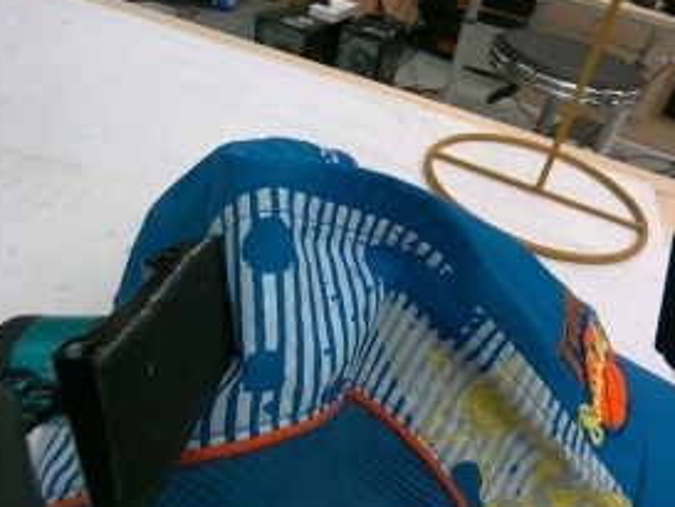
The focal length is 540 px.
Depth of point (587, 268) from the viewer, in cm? 30.3 centimeters
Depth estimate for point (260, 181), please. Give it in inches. 5.1 inches
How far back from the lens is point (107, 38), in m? 0.436 meters
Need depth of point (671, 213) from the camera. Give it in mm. 420 millimeters
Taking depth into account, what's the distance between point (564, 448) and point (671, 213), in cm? 37.1 centimeters
